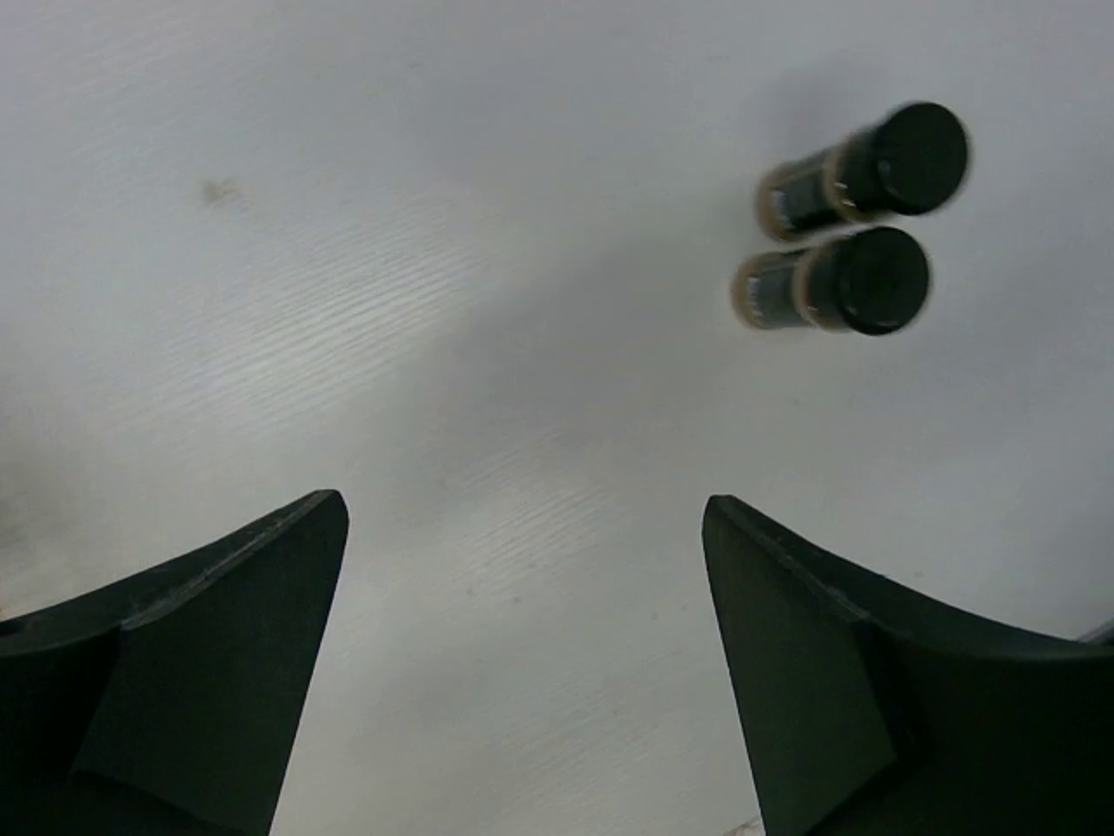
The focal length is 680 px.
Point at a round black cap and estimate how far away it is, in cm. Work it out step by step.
Position in the image: (918, 143)
Endpoints: (898, 109), (944, 201)
Span in the image = sqrt((944 - 898)^2 + (201 - 109)^2) = 103 px
Real span ≈ 3.8 cm
Distance = focal length * real span / span in the image = 680 * 3.8 / 103 = 25.1 cm
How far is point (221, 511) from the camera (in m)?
0.332
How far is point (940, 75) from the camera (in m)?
0.351
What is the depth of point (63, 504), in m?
0.322
